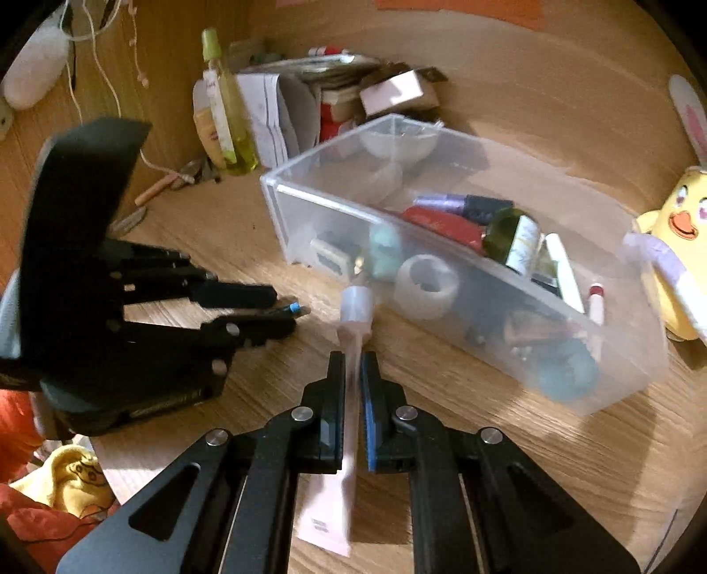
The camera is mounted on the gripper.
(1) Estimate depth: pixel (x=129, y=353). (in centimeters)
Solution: 8.1 centimeters
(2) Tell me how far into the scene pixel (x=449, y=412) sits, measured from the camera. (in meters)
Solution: 0.136 meters
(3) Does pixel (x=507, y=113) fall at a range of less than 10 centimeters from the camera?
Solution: no
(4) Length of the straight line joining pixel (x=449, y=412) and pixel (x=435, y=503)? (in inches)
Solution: 4.0 inches
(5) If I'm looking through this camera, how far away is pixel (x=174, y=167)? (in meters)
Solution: 0.357 meters
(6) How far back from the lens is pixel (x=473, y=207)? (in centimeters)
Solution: 20.1 centimeters
